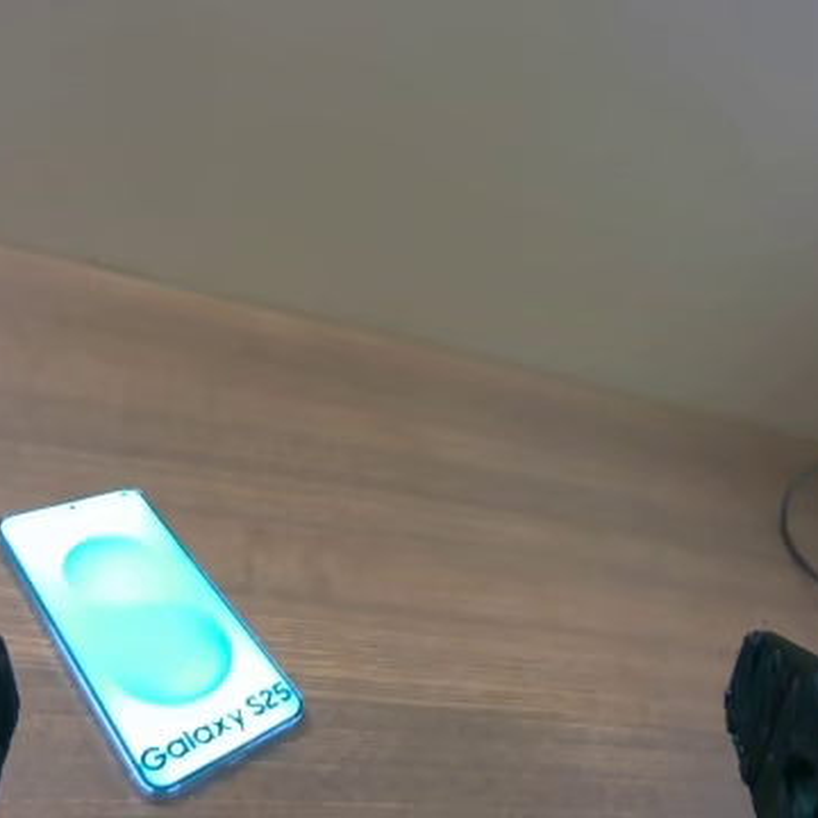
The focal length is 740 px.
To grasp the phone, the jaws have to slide left.
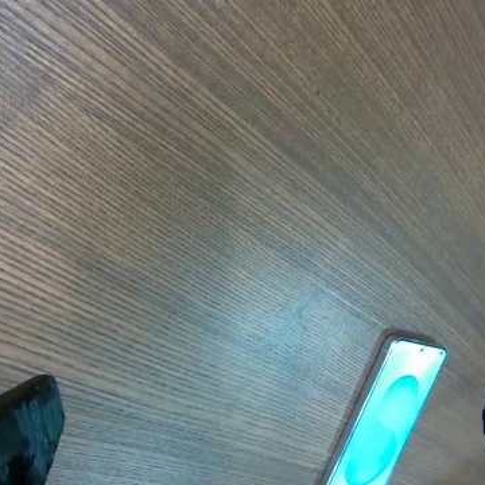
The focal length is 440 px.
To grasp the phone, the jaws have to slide right.
